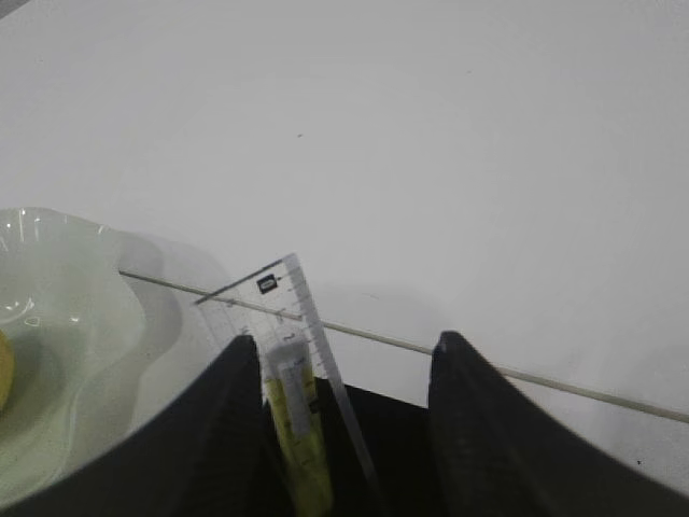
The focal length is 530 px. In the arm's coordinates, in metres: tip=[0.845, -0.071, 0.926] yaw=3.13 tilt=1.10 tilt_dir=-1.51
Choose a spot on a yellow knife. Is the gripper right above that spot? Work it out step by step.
Yellow knife: pixel (299, 443)
Going straight down, the gripper lands at: (365, 435)
Gap right in the picture: about -0.022 m
Gap up in the picture: about 0.000 m
Picture right, in the arm's axes = (cos(yaw), sin(yaw)) = (cos(3.13), sin(3.13)) = (-1.000, 0.012)
Picture up, in the arm's axes = (-sin(yaw), cos(yaw)) = (-0.012, -1.000)
Move = gap right * picture right + gap up * picture up = -0.022 * (-1.000, 0.012) + 0.000 * (-0.012, -1.000) = (0.022, 0.000) m
Goal = tip + move = (0.845, -0.071) + (0.022, 0.000) = (0.867, -0.071) m
Distance to move = sqrt(0.022^2 + 0.000^2) = 0.022 m
Lined up (within 0.02 m)? 0.022 >= 0.02, so no
